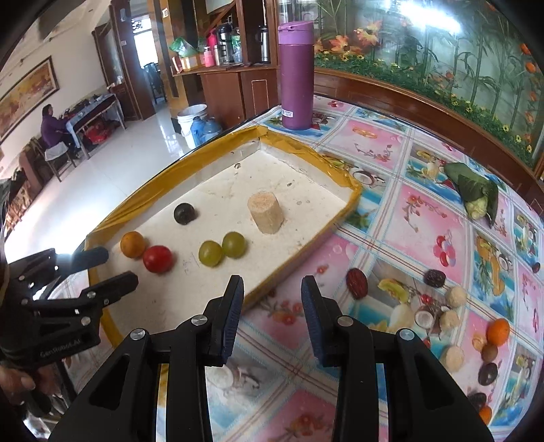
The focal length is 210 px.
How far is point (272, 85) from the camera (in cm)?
115.9
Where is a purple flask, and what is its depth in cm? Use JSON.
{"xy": [296, 75], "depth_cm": 29.3}
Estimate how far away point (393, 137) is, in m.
0.340
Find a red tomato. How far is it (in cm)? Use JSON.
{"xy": [157, 259], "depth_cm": 18.8}
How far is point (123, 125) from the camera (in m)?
2.640
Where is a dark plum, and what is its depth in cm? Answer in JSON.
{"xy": [184, 213], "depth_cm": 23.1}
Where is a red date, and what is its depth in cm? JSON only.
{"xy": [357, 283], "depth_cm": 17.1}
